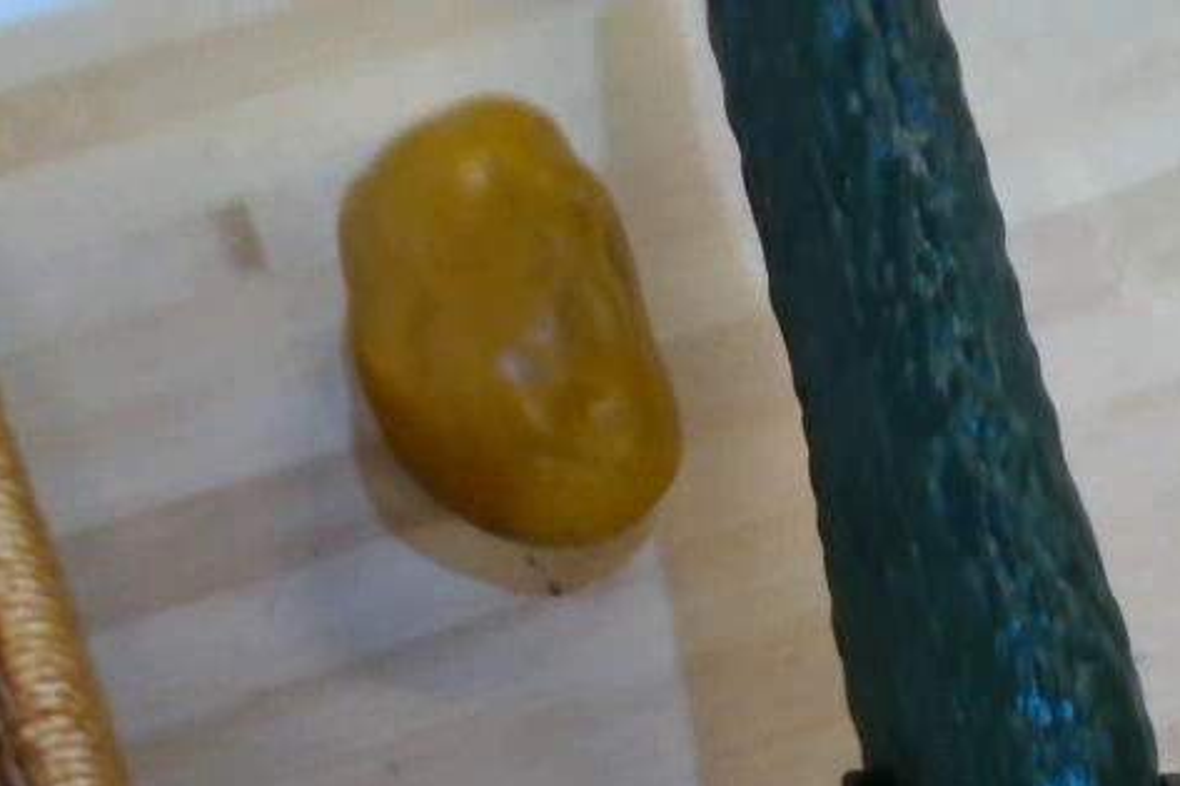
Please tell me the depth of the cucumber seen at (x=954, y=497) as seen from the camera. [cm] Around 16.9 centimetres
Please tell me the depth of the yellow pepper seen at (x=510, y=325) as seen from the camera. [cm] Around 28.2 centimetres
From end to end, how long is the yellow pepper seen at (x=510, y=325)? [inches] Around 3.5 inches
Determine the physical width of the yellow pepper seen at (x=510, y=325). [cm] Around 5.7 centimetres
